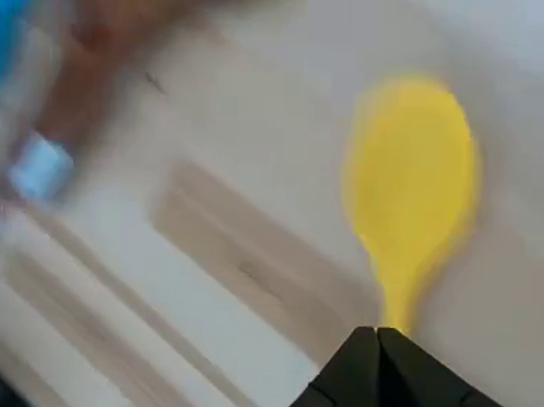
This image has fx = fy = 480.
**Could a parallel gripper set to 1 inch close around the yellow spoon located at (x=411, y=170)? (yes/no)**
no

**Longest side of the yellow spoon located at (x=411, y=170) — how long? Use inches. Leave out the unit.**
3.3

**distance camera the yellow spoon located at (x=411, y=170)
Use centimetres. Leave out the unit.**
16.3

